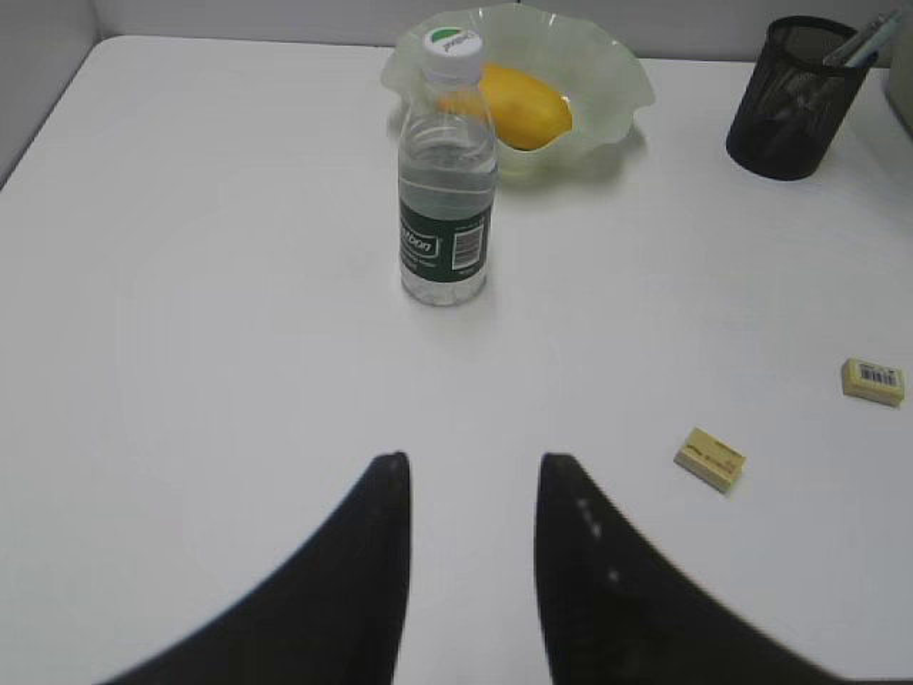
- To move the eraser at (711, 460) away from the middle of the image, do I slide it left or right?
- right
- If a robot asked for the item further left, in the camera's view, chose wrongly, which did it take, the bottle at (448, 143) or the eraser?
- the eraser
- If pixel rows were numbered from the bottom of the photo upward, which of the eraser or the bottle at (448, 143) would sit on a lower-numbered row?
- the eraser
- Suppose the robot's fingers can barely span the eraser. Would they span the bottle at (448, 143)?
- no
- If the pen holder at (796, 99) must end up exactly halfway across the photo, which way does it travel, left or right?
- left
